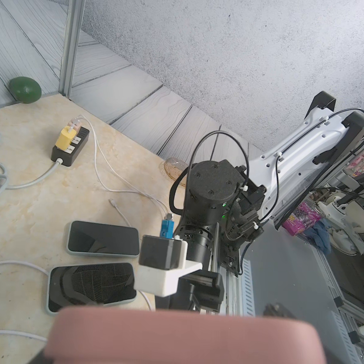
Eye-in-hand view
closer: the phone @ column 92, row 284 or the surface at column 119, row 222:
The phone @ column 92, row 284.
farther from lens, the surface at column 36, row 234 or the surface at column 22, row 289:
The surface at column 36, row 234.
sensor-to-surface at column 32, row 333 distance:
27 cm.
sensor-to-surface at column 282, row 103 distance:
71 cm.
the surface at column 29, row 80 distance to camera:
57 cm.
the surface at column 235, row 87 distance from viewpoint:
70 cm.
the phone @ column 92, row 284 / the surface at column 22, row 289 distance:
10 cm.
